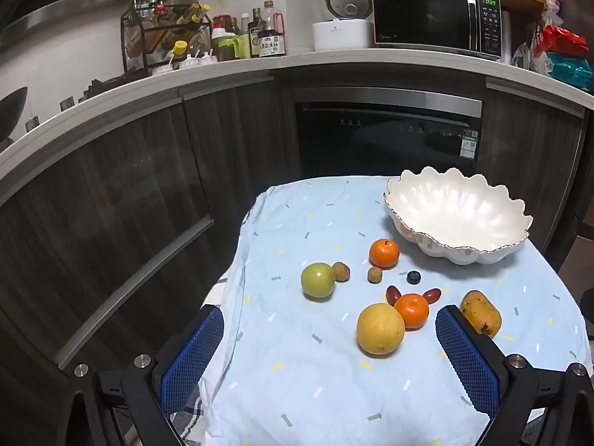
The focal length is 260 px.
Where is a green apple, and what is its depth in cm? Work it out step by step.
Position in the image: (317, 278)
Edges: (317, 262), (317, 297)
Size in the image = 297 - 262 = 35 px
Real size ≈ 4.6 cm
Depth = focal length × real size / size in the image = 260 × 4.6 / 35 = 34.2 cm
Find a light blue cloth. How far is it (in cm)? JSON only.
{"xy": [294, 399], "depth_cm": 22.9}
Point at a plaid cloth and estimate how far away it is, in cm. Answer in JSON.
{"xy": [191, 422], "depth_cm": 19.3}
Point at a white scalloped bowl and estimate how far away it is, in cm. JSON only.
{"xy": [463, 219], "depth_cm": 47.3}
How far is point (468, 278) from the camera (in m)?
0.354
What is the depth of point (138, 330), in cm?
46.7
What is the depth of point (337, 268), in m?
0.366
